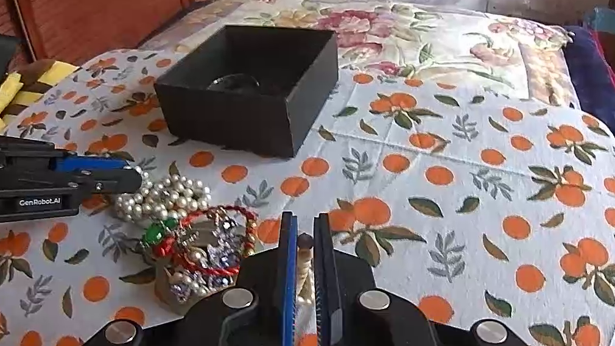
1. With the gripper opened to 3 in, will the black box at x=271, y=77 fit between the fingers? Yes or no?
No
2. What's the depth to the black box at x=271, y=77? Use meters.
Approx. 0.39 m
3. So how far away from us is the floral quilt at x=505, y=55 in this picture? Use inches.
Approx. 39 in
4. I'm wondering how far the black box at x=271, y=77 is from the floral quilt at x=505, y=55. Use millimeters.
Approx. 895 mm
